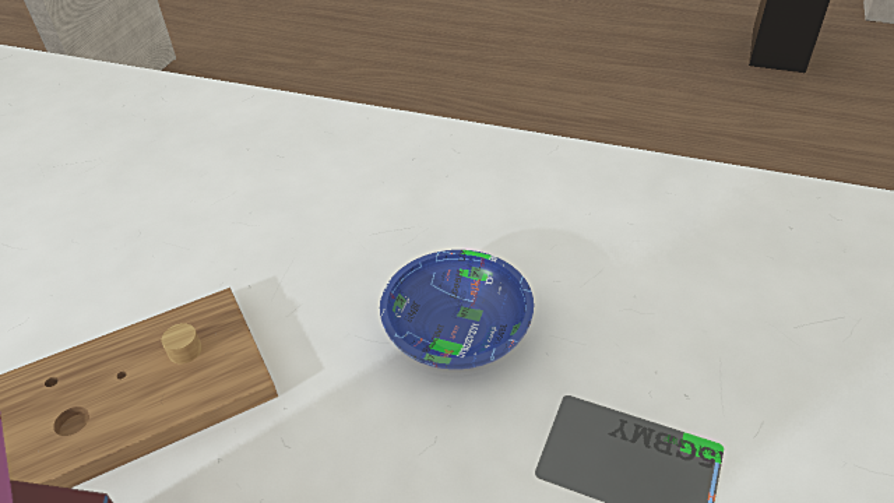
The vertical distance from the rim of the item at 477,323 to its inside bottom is 22 millimetres.
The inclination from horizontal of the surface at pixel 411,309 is 34 deg.
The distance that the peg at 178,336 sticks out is 13 millimetres.
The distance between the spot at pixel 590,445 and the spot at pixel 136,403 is 245 millimetres.
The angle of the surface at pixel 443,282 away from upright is 54 deg.
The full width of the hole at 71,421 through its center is 18 millimetres.
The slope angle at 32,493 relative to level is 0 deg.
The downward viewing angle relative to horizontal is 43 deg.
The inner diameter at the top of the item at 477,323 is 81 millimetres.
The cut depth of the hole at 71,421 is 7 millimetres.
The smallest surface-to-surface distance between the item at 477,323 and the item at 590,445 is 38 millimetres.
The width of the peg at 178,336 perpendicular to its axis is 19 millimetres.
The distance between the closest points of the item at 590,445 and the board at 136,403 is 149 millimetres.
